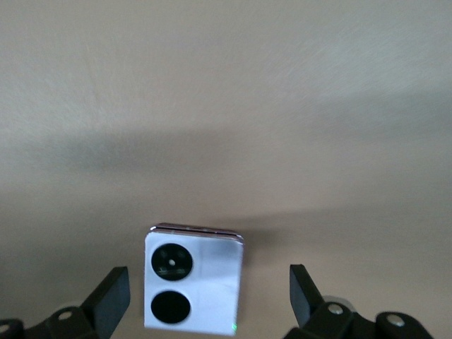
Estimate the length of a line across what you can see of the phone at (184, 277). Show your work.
Actual span ≈ 7.3 cm
Endpoints: (145, 274), (239, 283)
Span in pixels = √((239 - 145)² + (283 - 274)²) = 94 px
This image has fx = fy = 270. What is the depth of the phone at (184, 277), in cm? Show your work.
Distance = focal length · actual span / span in pixels = 270 · 7.3 / 94 = 21.0 cm
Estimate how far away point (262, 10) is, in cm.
18.4
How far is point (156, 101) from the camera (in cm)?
19.9
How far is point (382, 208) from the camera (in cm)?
20.6
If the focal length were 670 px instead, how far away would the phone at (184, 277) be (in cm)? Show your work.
Distance = focal length · actual span / span in pixels = 670 · 7.3 / 94 = 52.0 cm
